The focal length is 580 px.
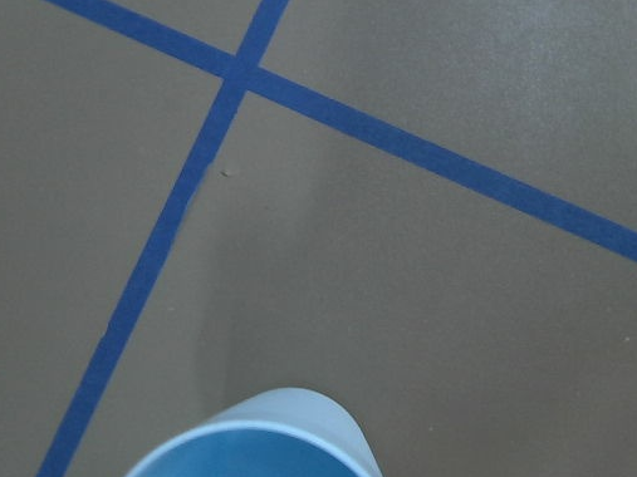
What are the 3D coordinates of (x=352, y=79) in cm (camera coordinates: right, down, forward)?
(1.3, -6.1, 22.1)

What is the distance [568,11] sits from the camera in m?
0.215

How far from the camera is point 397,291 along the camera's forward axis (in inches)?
8.54

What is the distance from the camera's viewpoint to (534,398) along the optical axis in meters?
0.212

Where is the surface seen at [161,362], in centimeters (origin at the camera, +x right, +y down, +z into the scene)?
(-6.0, 4.7, 22.3)

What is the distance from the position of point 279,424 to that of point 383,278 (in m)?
0.087

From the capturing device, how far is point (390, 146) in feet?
0.718

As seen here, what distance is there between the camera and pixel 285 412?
176 mm

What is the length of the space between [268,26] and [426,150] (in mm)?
77

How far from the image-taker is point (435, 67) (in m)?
0.218

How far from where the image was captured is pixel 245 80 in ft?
0.735

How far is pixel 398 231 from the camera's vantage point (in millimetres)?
218

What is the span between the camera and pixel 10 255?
0.229m

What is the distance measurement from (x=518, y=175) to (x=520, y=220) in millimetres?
17

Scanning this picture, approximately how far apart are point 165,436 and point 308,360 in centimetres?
6.2

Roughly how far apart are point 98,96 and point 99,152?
0.073ft

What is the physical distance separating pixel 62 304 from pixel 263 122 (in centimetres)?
10.6

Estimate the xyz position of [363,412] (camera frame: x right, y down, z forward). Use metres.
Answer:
(0.017, 0.065, 0.217)
